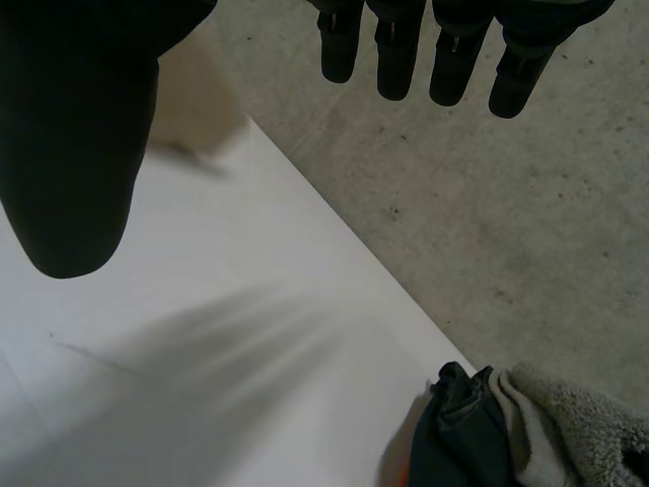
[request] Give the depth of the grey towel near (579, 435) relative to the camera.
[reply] 214 millimetres
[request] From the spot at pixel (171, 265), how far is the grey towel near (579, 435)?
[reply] 280 millimetres
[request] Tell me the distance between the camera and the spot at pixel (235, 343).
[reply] 288 millimetres
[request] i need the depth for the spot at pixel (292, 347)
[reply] 330 millimetres
